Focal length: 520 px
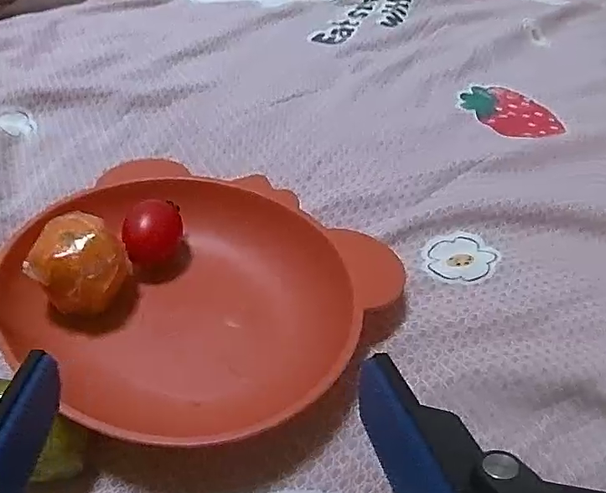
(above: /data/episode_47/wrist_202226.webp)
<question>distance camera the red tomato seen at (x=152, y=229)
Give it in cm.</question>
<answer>21.7 cm</answer>
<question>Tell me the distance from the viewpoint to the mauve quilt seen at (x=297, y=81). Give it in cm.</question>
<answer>31.8 cm</answer>
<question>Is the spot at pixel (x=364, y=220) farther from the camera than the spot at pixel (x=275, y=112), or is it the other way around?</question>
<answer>The spot at pixel (x=275, y=112)</answer>
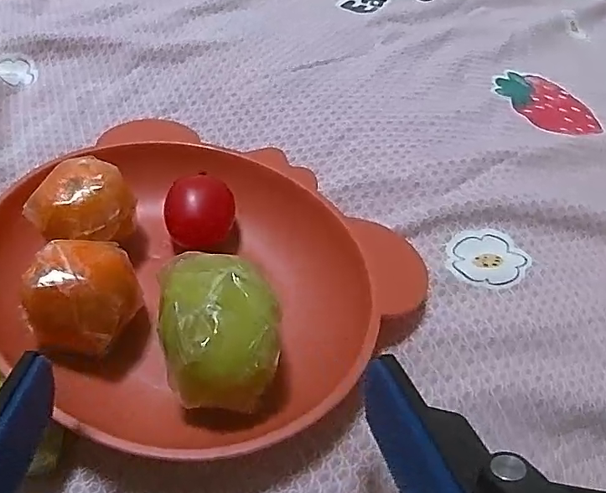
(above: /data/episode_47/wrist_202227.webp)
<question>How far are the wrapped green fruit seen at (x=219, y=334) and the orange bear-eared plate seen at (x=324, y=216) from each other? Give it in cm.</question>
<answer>7.5 cm</answer>
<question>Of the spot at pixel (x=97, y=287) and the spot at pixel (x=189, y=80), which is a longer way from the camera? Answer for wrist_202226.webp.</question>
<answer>The spot at pixel (x=189, y=80)</answer>
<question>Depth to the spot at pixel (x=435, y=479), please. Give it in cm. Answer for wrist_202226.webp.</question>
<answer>7.9 cm</answer>
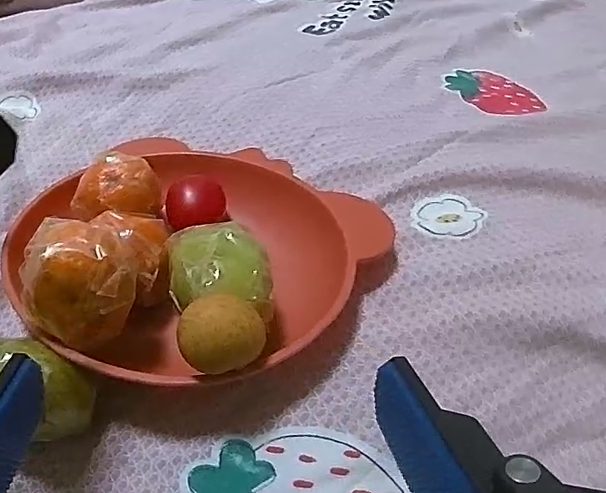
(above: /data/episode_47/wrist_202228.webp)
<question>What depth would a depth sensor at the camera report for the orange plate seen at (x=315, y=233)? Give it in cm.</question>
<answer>22.2 cm</answer>
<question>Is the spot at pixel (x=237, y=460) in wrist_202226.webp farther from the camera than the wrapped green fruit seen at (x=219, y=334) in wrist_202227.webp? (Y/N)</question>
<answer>Y</answer>
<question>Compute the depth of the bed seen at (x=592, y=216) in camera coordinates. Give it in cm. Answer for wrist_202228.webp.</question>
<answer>24.1 cm</answer>
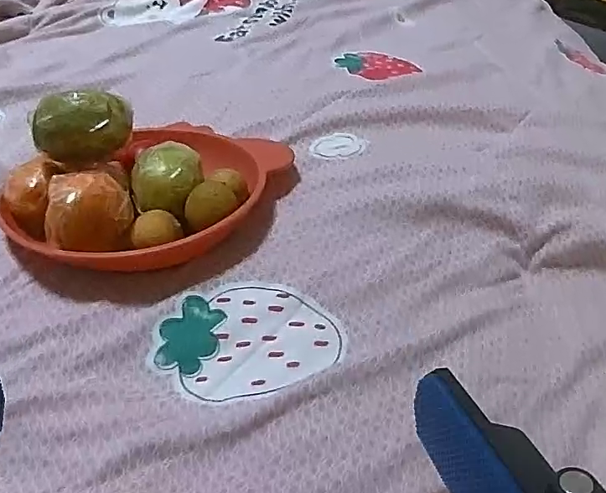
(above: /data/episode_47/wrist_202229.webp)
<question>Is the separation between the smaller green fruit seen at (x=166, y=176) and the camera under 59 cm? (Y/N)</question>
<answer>Y</answer>
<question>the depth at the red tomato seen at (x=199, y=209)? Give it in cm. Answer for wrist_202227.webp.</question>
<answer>19.7 cm</answer>
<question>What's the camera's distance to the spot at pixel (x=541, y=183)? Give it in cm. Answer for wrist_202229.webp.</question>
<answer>28.3 cm</answer>
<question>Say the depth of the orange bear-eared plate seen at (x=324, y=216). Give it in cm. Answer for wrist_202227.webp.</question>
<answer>19.7 cm</answer>
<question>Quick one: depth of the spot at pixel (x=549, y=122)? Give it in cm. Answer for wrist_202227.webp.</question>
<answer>27.3 cm</answer>
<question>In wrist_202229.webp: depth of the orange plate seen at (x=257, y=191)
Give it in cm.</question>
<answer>24.7 cm</answer>
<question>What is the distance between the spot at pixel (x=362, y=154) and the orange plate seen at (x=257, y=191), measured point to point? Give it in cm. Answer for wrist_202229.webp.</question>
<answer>8.3 cm</answer>
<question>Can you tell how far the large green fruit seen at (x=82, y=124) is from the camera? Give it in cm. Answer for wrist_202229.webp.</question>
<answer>23.7 cm</answer>
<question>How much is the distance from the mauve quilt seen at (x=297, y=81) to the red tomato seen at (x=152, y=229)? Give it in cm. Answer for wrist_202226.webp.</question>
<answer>15.4 cm</answer>
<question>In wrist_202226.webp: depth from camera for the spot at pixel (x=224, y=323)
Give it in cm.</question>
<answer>20.5 cm</answer>
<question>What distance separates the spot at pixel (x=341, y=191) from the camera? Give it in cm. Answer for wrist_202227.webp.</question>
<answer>22.2 cm</answer>
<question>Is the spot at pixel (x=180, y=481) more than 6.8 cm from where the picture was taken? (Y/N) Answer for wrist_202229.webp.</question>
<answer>Y</answer>
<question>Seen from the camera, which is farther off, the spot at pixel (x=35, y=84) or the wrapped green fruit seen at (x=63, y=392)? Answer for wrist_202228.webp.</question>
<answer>The spot at pixel (x=35, y=84)</answer>
